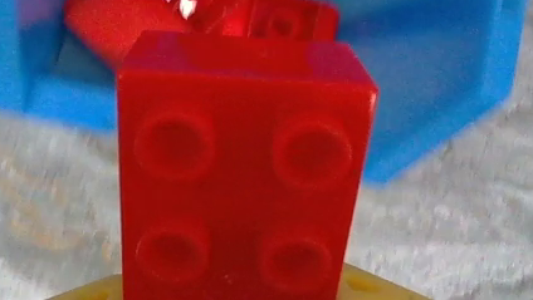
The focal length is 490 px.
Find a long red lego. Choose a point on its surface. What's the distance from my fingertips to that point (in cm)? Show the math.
Where the fingertips would meet: at (219, 295), depth ≈ 9.3 cm
Long red lego: at (244, 131), depth ≈ 5.8 cm
Ahead = object depth − fingertip depth = 5.8 − 9.3 = -3.5 cm
Right of the fingertips ≈ 0.3 cm
Down from the fingertips ≈ -3.3 cm
Total distance = √(ahead² + right² + down²) = √((-3.5)² + 0.3² + (-3.3)²) = 4.8 cm
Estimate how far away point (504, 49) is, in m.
0.14
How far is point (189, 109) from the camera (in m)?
0.06
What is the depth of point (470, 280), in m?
0.27
